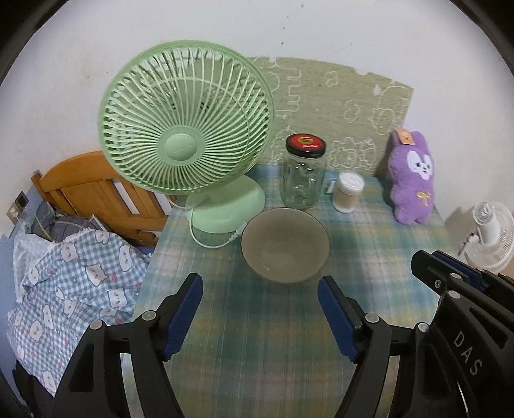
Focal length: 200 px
> When the green fan is pulled away from the purple plush rabbit, which side of the green fan goes first, left or right?
left
> A gripper starting at the camera moves straight at a fixed speed. Which of the purple plush rabbit or the green fan takes more time to reach?
the purple plush rabbit
> With focus locked on the black lid, does the green fan sit behind the focus or in front of the focus?
in front of the focus
> On the horizontal interval spanning the centers of the green fan and the black lid, which end, left or right, is the green fan at?
left
